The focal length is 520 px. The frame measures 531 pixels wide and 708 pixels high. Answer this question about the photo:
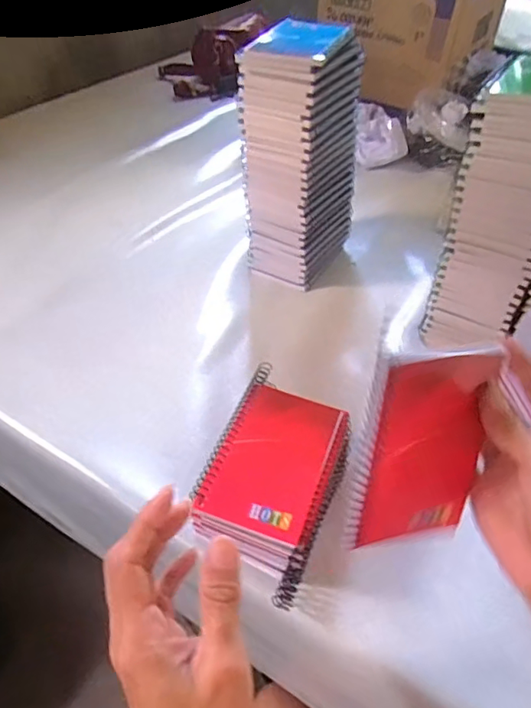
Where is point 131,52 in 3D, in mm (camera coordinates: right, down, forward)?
(-329, -744, 1272)

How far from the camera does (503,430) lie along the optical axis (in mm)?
285

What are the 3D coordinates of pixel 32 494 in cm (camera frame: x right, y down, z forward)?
(-26.7, 16.1, 59.0)

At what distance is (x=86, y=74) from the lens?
1.19 metres

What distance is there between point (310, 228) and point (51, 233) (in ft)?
1.22

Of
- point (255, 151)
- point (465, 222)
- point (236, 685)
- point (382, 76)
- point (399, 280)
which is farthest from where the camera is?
point (382, 76)

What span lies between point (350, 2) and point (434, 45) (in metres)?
0.18

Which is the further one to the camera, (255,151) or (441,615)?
(255,151)

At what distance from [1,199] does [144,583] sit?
725 millimetres

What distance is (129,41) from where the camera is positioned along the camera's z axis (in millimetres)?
1254

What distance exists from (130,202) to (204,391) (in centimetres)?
39.5

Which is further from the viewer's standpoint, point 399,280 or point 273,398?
point 399,280

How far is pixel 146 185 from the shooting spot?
0.84 m

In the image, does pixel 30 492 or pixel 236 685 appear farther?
pixel 30 492

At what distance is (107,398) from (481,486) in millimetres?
372

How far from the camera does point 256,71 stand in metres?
0.51

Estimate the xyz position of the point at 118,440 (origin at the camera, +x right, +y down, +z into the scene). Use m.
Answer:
(-0.143, 0.084, 0.499)

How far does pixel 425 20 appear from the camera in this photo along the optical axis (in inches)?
34.03

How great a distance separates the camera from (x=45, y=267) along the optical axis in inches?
26.80

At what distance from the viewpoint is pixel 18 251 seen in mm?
692

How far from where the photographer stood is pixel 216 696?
0.734ft

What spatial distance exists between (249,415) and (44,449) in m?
0.21

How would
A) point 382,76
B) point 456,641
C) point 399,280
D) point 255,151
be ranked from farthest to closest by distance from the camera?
point 382,76 → point 399,280 → point 255,151 → point 456,641
